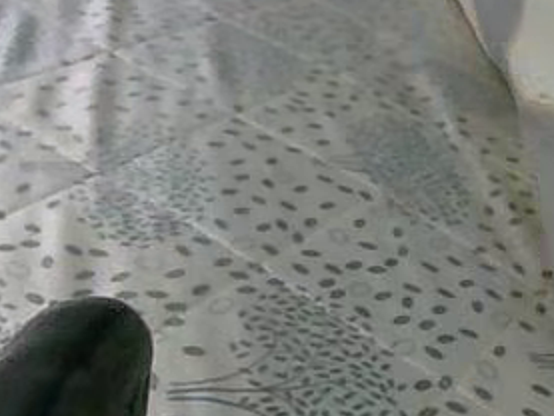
Prompt: Give me the depth of the spot at pixel <9, 103>. Use mm.
Response: 459

Prompt: what is distance of the spot at pixel <23, 271> to the camera
Use mm.
Response: 348

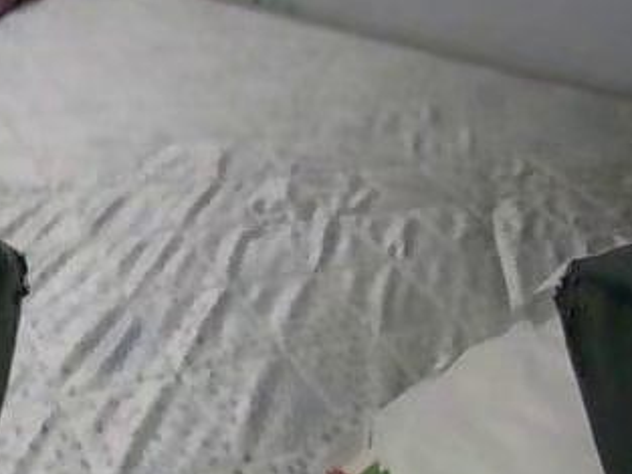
Prompt: Give me the depth of the spot at pixel <180, 234>. Use mm.
Response: 808

Prompt: what is distance of the spot at pixel <402, 176> to the camera
Use mm.
Response: 1025

